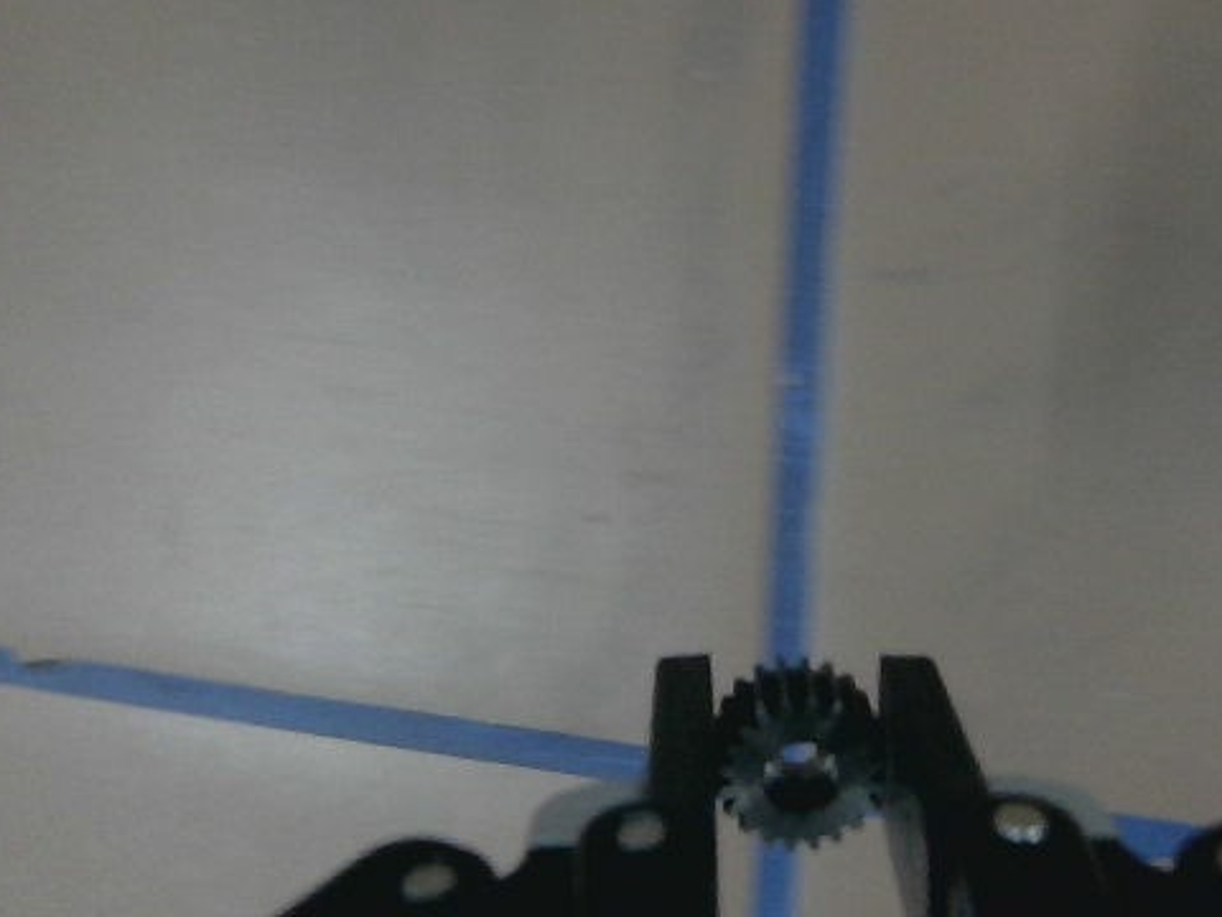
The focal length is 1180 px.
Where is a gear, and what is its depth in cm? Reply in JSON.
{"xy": [795, 724], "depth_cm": 15.1}
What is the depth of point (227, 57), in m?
0.26
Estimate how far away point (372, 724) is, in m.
0.29
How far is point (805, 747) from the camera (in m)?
0.15
